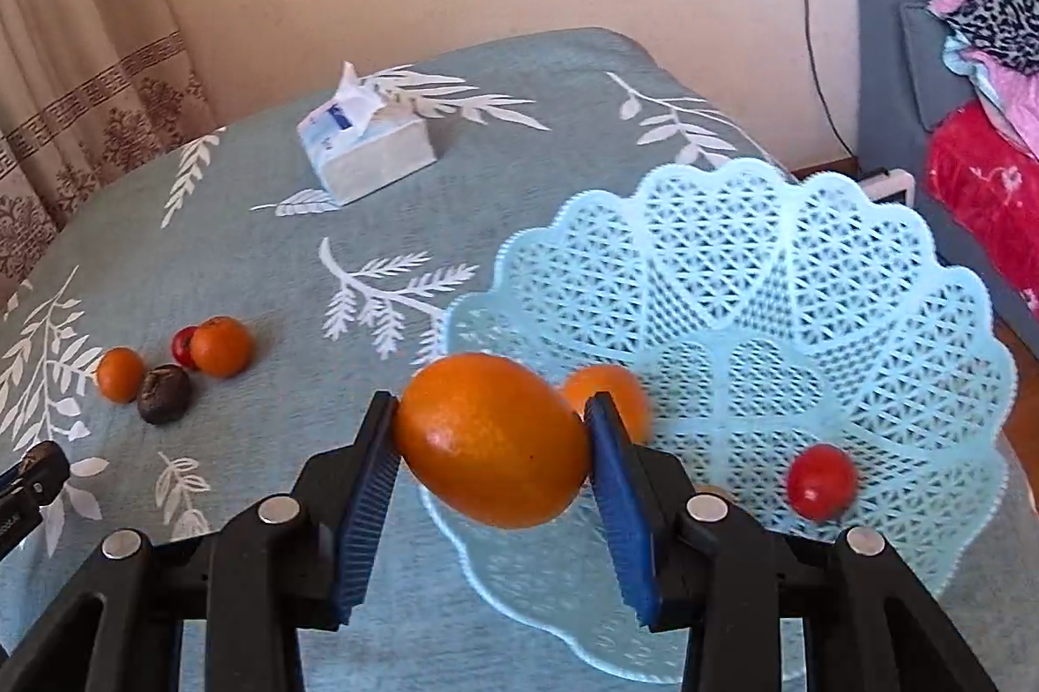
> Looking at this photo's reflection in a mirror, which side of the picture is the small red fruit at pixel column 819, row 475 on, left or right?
left
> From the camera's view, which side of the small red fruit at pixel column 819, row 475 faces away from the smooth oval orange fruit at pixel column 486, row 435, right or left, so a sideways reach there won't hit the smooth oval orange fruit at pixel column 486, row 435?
right
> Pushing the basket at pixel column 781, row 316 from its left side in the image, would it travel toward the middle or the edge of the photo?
the edge
